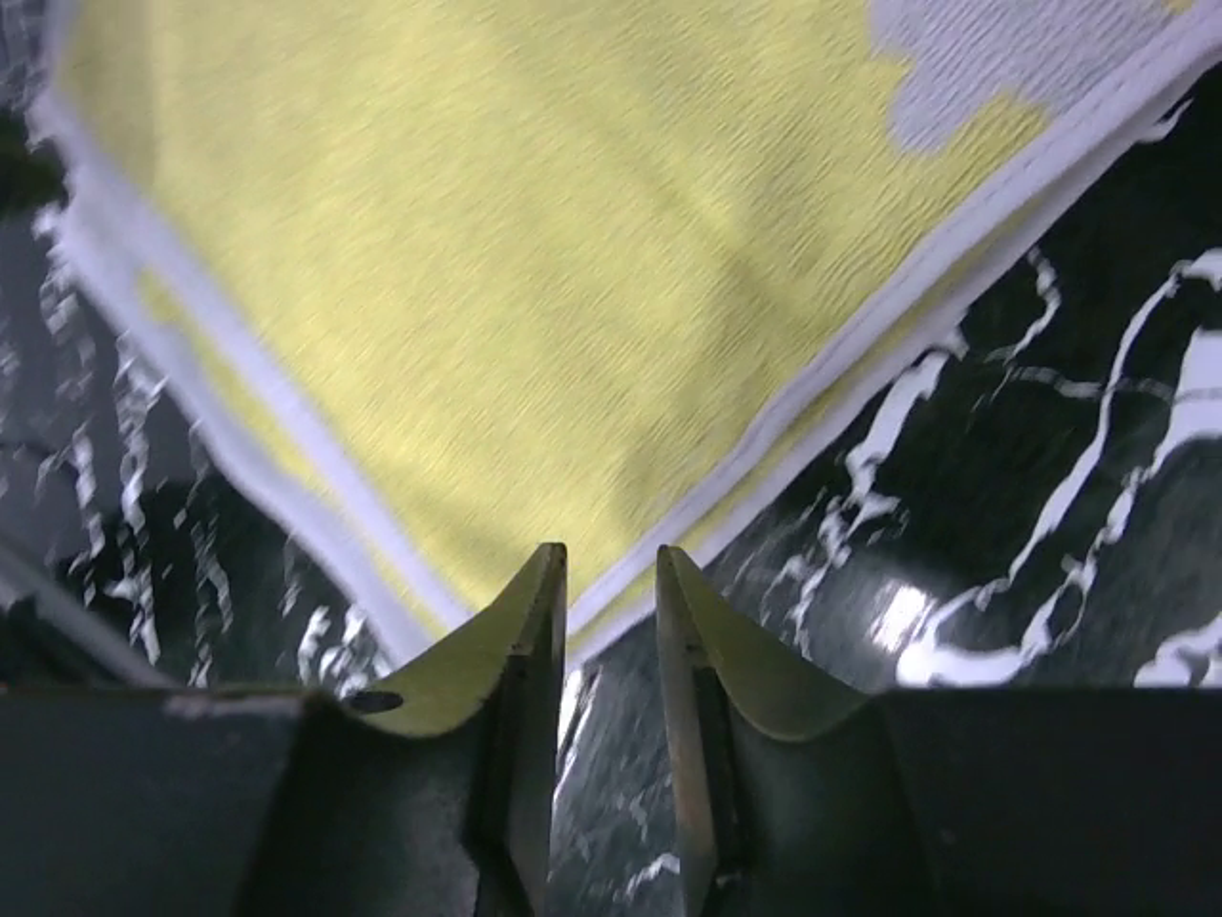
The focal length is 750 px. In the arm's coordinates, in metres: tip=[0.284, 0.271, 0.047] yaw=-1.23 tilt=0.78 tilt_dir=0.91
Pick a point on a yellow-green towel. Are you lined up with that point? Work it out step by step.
Yellow-green towel: at (489, 277)
Going straight down, the gripper lands at: (676, 520)
Offset right in the picture ≈ -0.049 m
Offset up in the picture ≈ 0.057 m
Picture right, in the arm's axes = (cos(yaw), sin(yaw)) = (cos(-1.23), sin(-1.23)) = (0.334, -0.942)
Picture up, in the arm's axes = (-sin(yaw), cos(yaw)) = (0.942, 0.334)
Move = offset right × picture right + offset up × picture up = -0.049 × (0.334, -0.942) + 0.057 × (0.942, 0.334) = (0.037, 0.065) m
Goal = tip + move = (0.284, 0.271) + (0.037, 0.065) = (0.321, 0.336) m
Length of the move = √(0.037² + 0.065²) = 0.075 m
Lined up (within 0.02 m)? 0.075 ≥ 0.02, so no
